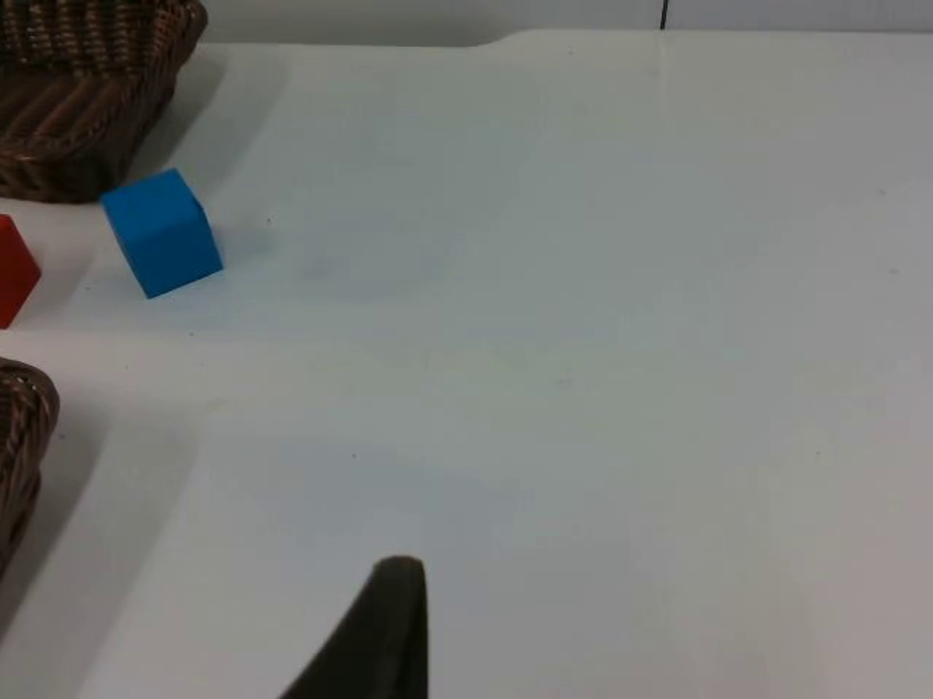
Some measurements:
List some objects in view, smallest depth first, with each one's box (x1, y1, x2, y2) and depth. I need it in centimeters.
1. blue cube: [102, 169, 223, 299]; 52.1 cm
2. brown wicker basket: [0, 0, 207, 202]; 68.3 cm

